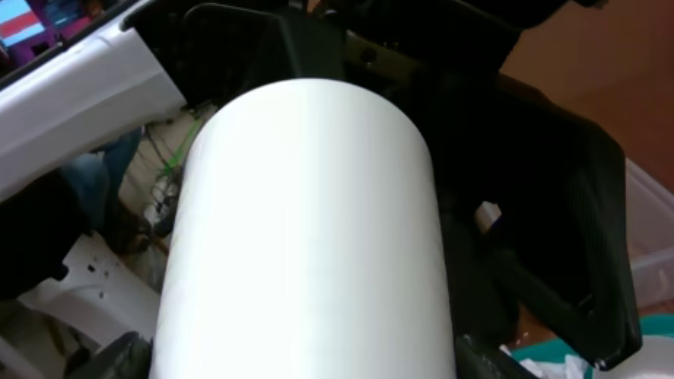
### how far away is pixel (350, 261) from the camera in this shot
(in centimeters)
It's about 8.7 cm away.

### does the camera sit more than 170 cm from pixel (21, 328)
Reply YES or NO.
YES

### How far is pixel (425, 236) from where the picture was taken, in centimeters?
Pixel (425, 236) sits about 10.2 cm away.

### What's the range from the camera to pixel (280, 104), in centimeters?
Looks like 10.7 cm.

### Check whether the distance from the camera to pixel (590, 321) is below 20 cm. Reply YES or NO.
YES

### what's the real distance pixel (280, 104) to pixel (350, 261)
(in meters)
I get 0.041 m.

